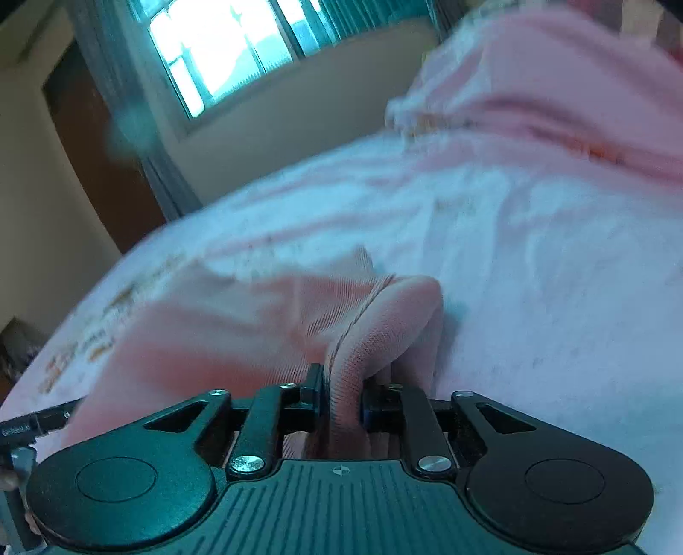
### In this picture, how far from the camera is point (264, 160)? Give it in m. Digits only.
1.628

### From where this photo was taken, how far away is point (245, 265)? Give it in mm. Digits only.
381

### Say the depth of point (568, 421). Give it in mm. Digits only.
103

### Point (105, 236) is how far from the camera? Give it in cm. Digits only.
214.8

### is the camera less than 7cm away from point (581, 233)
No

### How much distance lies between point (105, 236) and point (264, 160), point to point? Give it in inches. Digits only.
66.8

